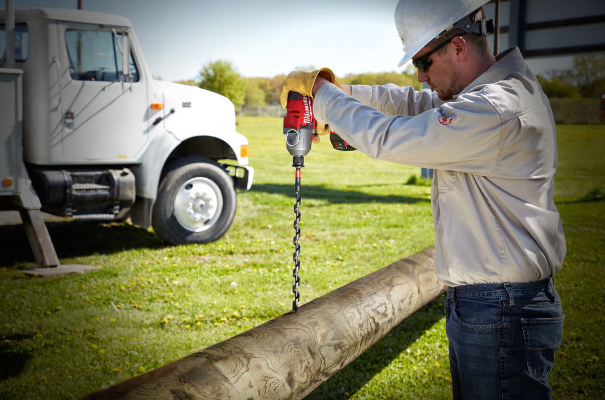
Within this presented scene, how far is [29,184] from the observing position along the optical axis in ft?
17.5

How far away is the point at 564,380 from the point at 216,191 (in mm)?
4417

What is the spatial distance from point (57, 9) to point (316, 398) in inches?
200

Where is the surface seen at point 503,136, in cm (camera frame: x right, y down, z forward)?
(59, -19, 147)

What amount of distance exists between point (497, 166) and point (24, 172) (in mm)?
5198

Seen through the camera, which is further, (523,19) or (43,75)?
(523,19)

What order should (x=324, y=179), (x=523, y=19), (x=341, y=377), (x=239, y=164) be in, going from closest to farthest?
(x=341, y=377) < (x=239, y=164) < (x=523, y=19) < (x=324, y=179)

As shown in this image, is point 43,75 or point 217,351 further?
point 43,75

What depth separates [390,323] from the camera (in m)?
2.67

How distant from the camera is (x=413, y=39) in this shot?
1.71 m

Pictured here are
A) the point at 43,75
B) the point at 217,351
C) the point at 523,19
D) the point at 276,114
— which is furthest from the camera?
the point at 276,114

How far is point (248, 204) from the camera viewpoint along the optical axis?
9.51 m

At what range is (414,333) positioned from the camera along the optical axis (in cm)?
402

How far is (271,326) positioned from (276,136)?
25.3 m

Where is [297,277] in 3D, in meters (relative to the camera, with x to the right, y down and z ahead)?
(-0.02, 0.31, 2.00)

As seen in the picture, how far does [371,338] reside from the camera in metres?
2.44

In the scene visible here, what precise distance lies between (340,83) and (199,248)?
4481 mm

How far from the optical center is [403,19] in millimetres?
1732

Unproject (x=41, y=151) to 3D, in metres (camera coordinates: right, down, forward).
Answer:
(-2.92, -0.55, 5.61)

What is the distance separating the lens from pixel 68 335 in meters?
3.87

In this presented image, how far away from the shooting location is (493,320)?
5.19 feet

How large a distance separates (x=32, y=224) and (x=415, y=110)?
4.55 meters

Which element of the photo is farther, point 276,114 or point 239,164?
point 276,114
